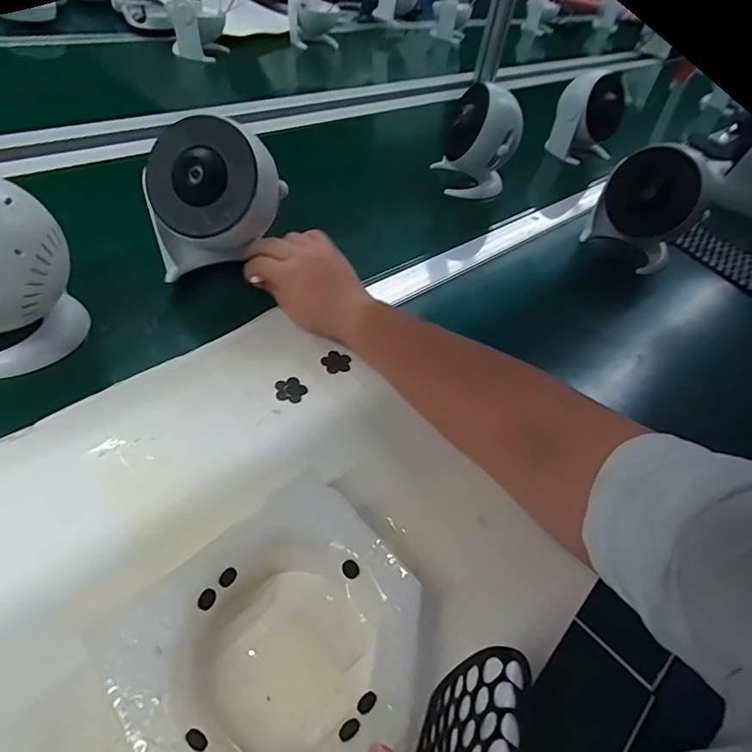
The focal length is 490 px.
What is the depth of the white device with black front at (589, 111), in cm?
88.1
